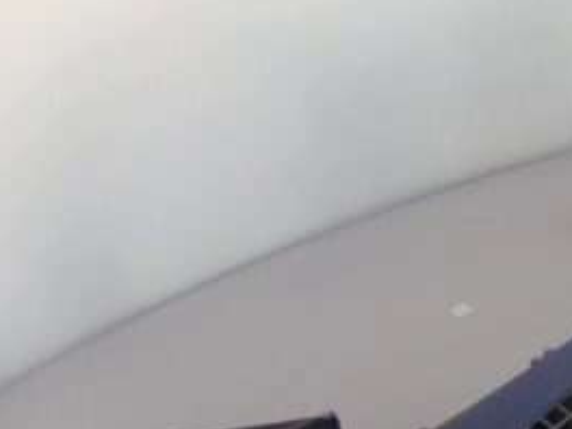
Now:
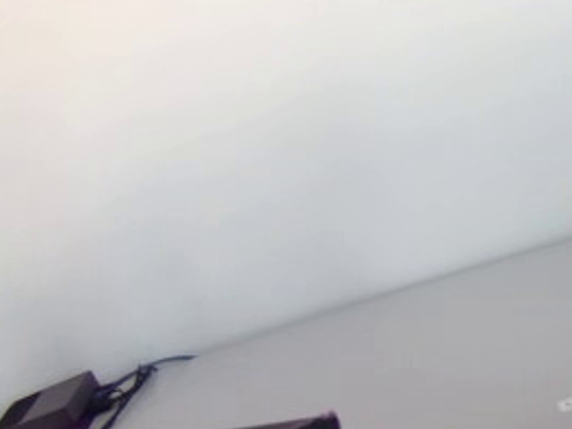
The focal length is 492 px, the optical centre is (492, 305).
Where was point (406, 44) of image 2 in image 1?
[154, 24]
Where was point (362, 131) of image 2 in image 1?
[107, 133]
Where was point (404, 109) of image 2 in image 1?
[151, 102]
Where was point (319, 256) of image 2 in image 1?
[77, 279]
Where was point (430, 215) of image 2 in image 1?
[186, 219]
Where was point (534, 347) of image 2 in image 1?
[296, 392]
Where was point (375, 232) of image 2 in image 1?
[131, 245]
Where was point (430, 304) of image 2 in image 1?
[191, 327]
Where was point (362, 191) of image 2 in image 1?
[112, 202]
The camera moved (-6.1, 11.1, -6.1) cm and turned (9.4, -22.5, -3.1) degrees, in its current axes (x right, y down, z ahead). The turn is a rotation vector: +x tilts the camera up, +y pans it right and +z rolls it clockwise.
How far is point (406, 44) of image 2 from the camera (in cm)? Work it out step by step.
In image 1: (154, 24)
Lens distortion: too large to triangulate
Depth ≈ 62.9 cm
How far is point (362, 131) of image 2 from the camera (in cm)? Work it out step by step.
In image 1: (107, 133)
Lens distortion: too large to triangulate
Depth ≈ 66.4 cm
